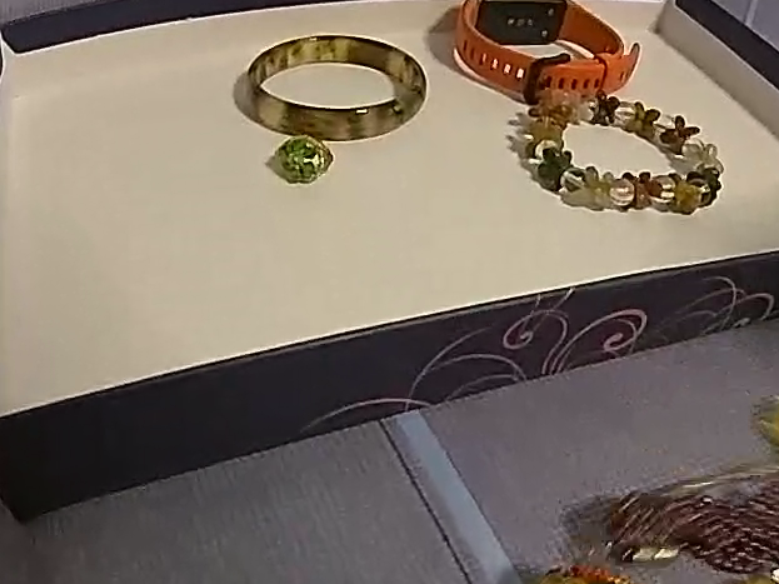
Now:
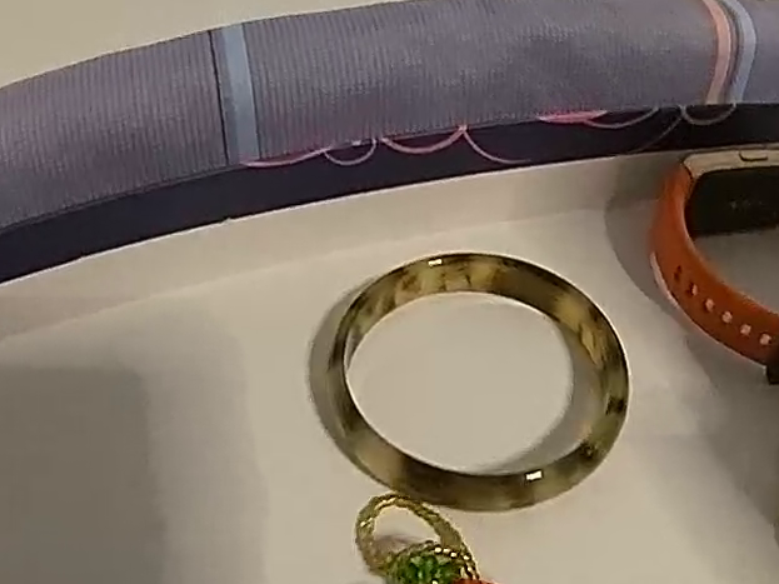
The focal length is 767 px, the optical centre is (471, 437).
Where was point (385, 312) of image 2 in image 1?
[282, 67]
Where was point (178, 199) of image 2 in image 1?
[162, 2]
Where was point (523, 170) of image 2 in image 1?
[374, 0]
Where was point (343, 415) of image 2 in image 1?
[253, 97]
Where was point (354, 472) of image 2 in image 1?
[258, 127]
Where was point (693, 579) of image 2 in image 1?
[463, 172]
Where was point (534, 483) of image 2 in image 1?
[363, 118]
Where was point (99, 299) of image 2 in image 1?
[105, 62]
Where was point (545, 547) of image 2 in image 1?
[369, 154]
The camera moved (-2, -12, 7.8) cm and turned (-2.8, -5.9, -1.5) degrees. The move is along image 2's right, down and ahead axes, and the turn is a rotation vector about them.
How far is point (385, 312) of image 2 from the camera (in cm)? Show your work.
Same point in image 1: (282, 67)
Lens distortion: too large to triangulate
Depth: about 16.7 cm
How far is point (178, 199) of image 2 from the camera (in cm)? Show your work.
Same point in image 1: (162, 2)
Lens distortion: too large to triangulate
Depth: about 15.2 cm
